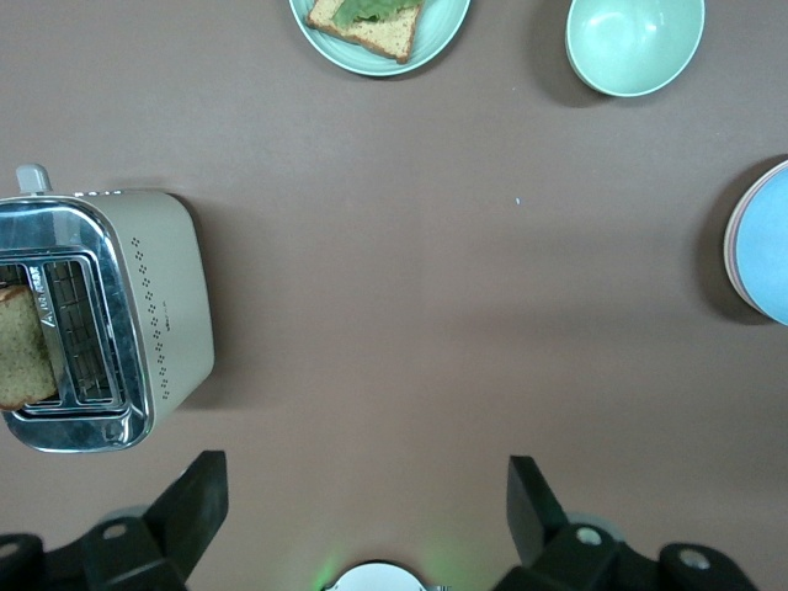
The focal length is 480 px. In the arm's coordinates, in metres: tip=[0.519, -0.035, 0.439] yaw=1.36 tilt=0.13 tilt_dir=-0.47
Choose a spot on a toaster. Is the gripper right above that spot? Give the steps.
Toaster: pixel (107, 261)
Where the gripper would land: (400, 276)
Gap right in the picture ≈ -0.256 m
Gap up in the picture ≈ 0.046 m
Picture right, in the arm's axes = (cos(yaw), sin(yaw)) = (cos(1.36), sin(1.36)) = (0.209, 0.978)
Picture up, in the arm's axes = (-sin(yaw), cos(yaw)) = (-0.978, 0.209)
Move = gap right · picture right + gap up · picture up = -0.256 · (0.209, 0.978) + 0.046 · (-0.978, 0.209) = (-0.098, -0.241) m
Goal = tip + move = (0.519, -0.035) + (-0.098, -0.241) = (0.421, -0.276) m
Distance to move = √((-0.098)² + (-0.241)²) = 0.260 m
Lined up (within 0.02 m)? 0.260 ≥ 0.02, so no
